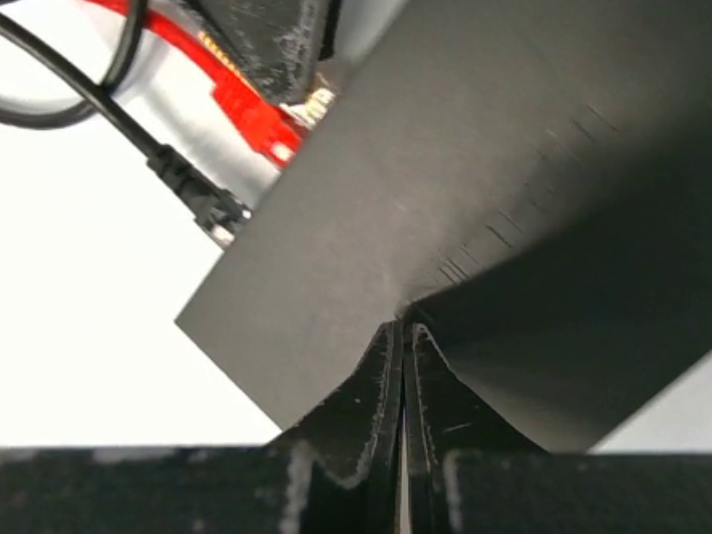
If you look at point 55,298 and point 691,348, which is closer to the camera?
point 691,348

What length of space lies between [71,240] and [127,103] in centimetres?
5.7

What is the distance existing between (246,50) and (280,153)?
5.3 centimetres

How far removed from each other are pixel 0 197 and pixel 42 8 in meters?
0.07

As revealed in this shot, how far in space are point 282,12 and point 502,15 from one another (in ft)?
0.16

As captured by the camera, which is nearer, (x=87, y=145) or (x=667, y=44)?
(x=667, y=44)

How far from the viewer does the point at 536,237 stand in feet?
0.48

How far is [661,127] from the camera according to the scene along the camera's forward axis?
0.13 m

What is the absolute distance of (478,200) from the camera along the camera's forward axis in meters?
0.15

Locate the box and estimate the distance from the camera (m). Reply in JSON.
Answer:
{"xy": [611, 148], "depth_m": 0.135}

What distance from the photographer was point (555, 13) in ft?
0.44

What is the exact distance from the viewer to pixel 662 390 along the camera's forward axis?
14.5cm

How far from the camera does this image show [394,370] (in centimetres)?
11.6

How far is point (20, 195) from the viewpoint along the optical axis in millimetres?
242

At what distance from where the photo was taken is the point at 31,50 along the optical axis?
0.20m

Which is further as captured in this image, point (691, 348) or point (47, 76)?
point (47, 76)

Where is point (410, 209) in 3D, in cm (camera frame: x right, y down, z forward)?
(1.4, -1.4, 15.7)

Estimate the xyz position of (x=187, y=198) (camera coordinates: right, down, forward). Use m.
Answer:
(-0.050, -0.021, 0.195)
